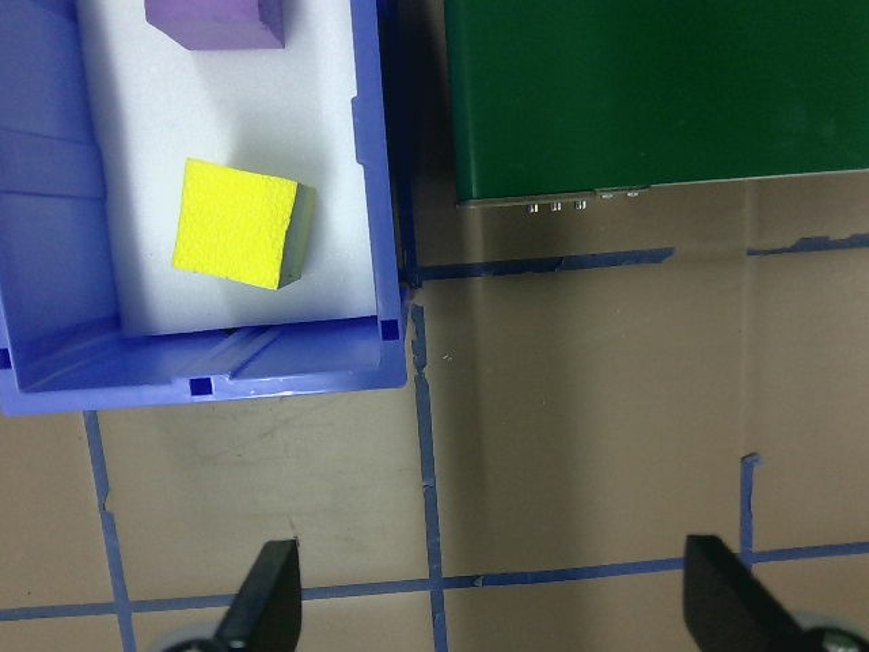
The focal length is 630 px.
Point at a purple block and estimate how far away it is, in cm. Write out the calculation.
Position in the image: (215, 21)
Endpoints: (152, 25), (283, 25)
Size in pixels = 283 - 152 = 131 px
True size ≈ 7.1 cm
Depth = focal length · true size / size in pixels = 630 · 7.1 / 131 = 34.1 cm
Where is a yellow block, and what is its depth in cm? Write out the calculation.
Position in the image: (242, 224)
Endpoints: (180, 213), (288, 236)
Size in pixels = √((288 - 180)² + (236 - 213)²) = 110 px
True size ≈ 5.9 cm
Depth = focal length · true size / size in pixels = 630 · 5.9 / 110 = 33.8 cm
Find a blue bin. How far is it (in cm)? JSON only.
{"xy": [205, 374], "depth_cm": 30.8}
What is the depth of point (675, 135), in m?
0.359
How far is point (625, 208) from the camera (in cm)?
43.5
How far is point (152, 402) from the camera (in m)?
0.308
